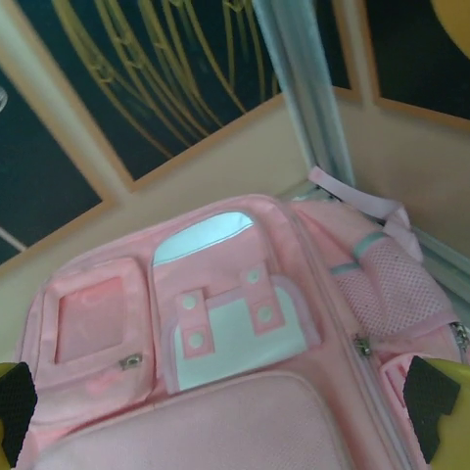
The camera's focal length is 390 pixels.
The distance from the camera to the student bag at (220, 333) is 29.8 cm.
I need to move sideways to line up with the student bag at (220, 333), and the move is 0.5 cm right.
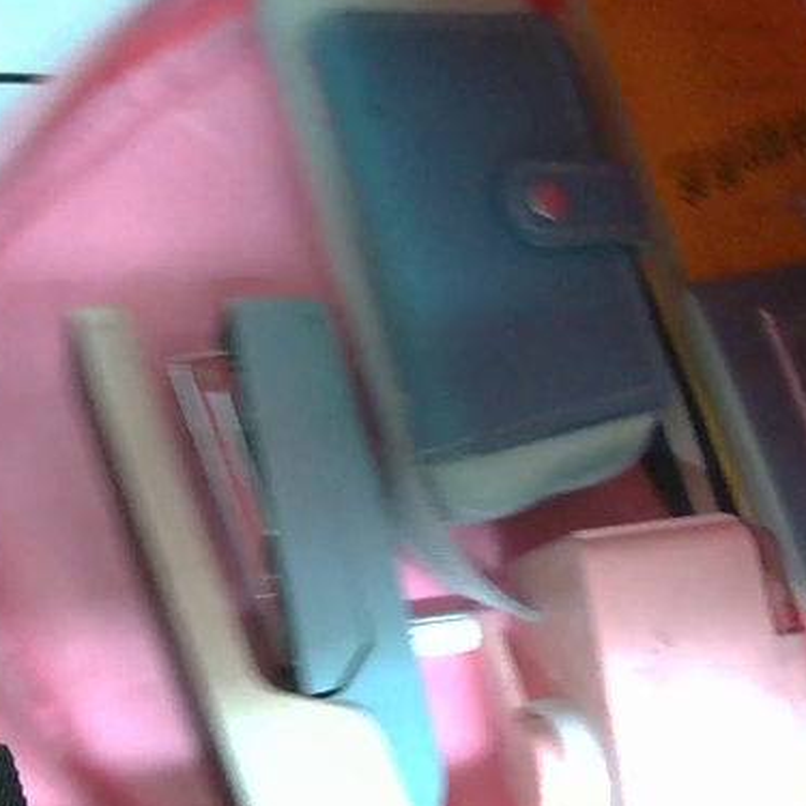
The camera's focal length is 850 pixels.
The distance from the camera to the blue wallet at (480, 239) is 20.5 cm.
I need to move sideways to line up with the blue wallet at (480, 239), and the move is 1.5 cm right.
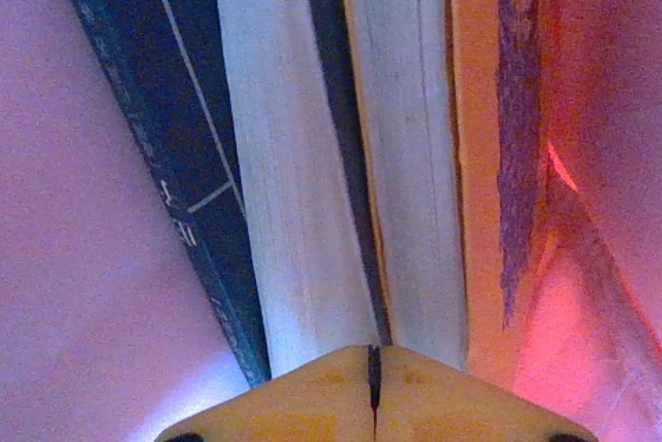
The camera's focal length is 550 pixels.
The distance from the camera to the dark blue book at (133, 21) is 7.7 cm.
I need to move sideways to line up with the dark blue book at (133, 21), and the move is 3.4 cm left.
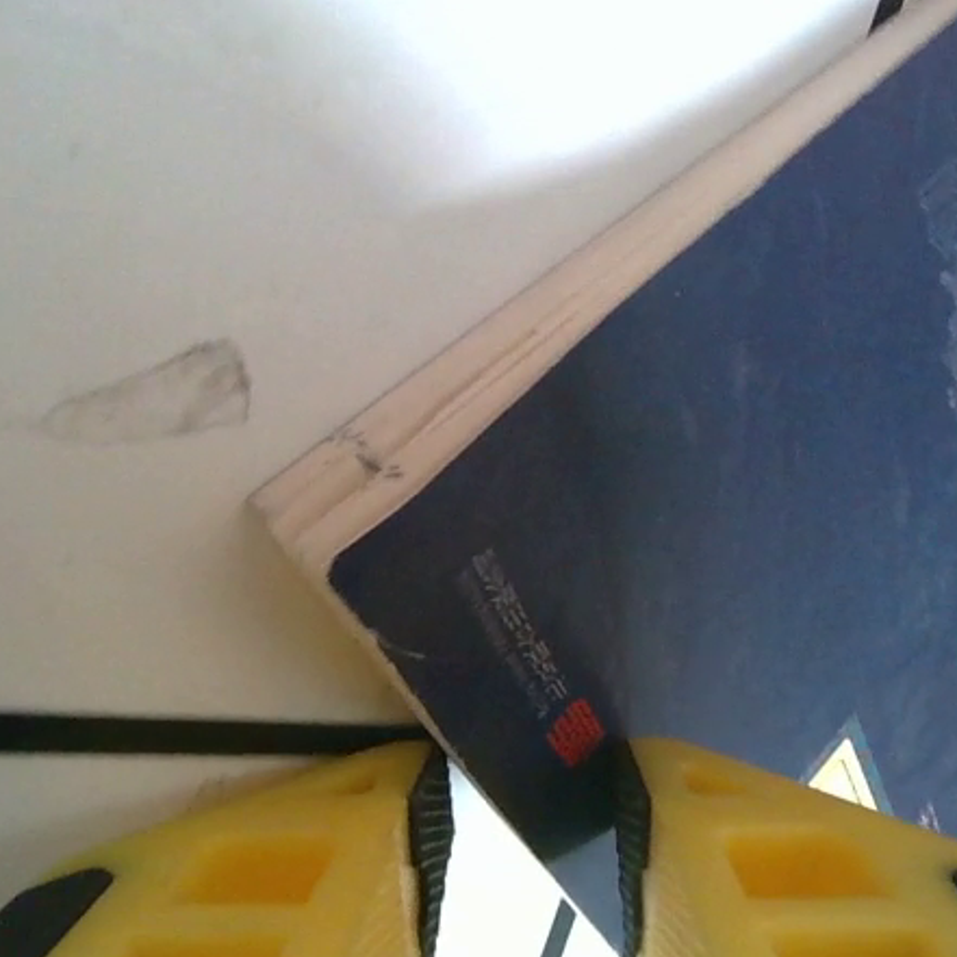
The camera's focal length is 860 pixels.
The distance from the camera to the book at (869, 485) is 10.8 cm.
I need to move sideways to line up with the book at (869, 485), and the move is 4.3 cm right.
